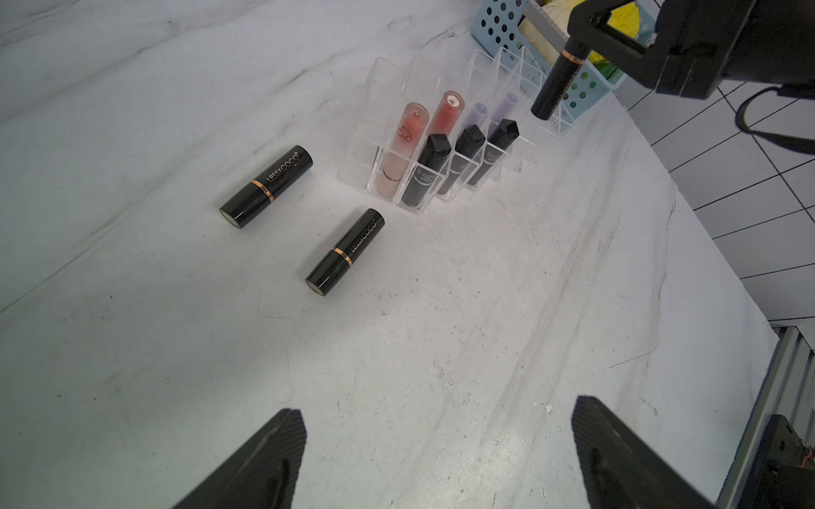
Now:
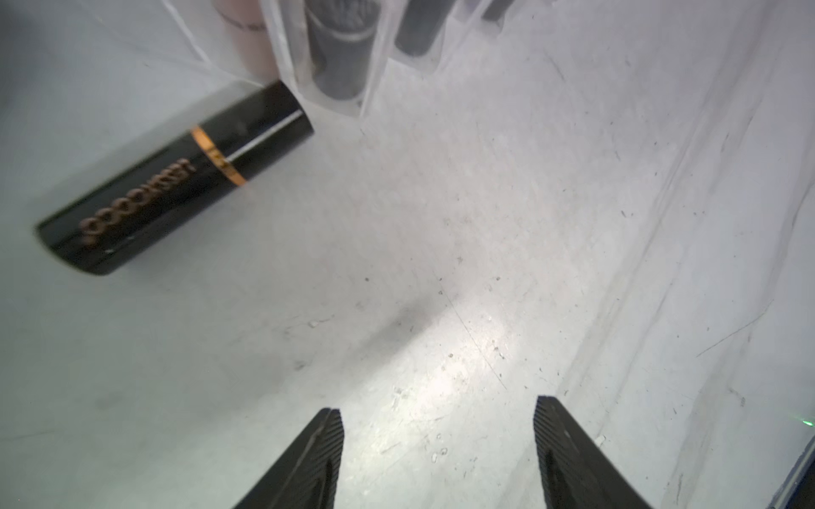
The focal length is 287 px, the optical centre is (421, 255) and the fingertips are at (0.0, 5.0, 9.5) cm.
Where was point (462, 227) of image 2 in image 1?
[461, 264]
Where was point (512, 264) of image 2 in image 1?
[486, 286]
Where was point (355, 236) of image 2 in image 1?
[412, 260]
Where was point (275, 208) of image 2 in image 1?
[381, 244]
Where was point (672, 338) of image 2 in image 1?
[588, 350]
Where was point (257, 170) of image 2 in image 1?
[378, 231]
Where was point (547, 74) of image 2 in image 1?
[497, 206]
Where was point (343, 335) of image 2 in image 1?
[404, 303]
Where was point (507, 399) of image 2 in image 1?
[487, 361]
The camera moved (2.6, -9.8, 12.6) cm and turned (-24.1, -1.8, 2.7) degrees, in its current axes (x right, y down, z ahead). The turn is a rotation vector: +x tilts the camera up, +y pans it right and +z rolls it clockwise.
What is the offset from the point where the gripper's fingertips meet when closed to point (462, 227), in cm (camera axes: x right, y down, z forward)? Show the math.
Match in image 1: (461, 264)
Lens distortion: small
Without the rotation = (461, 264) rotated by (24.1, 1.8, -2.7) degrees = (471, 135)
Parallax in y = 135 - 227 = -92 px
Pixels from centre = 135 - 255 = -120 px
Depth = (focal length * move down - pixels from centre * move ahead) / parallax = (287 * (-9.8) - (-120) * 12.6) / (-92) = (-2812.6 - (-1512)) / (-92) = -1300.6 / (-92) = 14.1 cm
Right of the camera = (x - centre x) * depth / focal length = (462 - 421) * 14.1 / 287 = 2.0 cm
Down from the camera = (y - centre y) * depth / focal length = (227 - 255) * 14.1 / 287 = -1.4 cm
From the fingertips = (right, down, depth) - fingertips = (2.0, -1.4, 14.1) - (0.0, 5.0, 9.5) = (2.0, -6.4, 4.6) cm
Between the fingers? no
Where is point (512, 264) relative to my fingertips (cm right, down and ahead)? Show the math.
Match in image 1: (486, 286)
Lens distortion: small
Without the rotation = (486, 286) rotated by (24.1, 1.8, -2.7) degrees = (497, 158)
Parallax in y = 158 - 264 = -106 px
Pixels from centre = 158 - 255 = -97 px
Depth = (focal length * move down - pixels from centre * move ahead) / parallax = (287 * (-9.8) - (-97) * 12.6) / (-106) = (-2812.6 - (-1222.2)) / (-106) = -1590.4 / (-106) = 15.0 cm
Right of the camera = (x - centre x) * depth / focal length = (512 - 421) * 15.0 / 287 = 4.8 cm
Down from the camera = (y - centre y) * depth / focal length = (264 - 255) * 15.0 / 287 = 0.5 cm
From the fingertips = (right, down, depth) - fingertips = (4.8, 0.5, 15.0) - (0.0, 5.0, 9.5) = (4.8, -4.5, 5.5) cm
Between the fingers? no
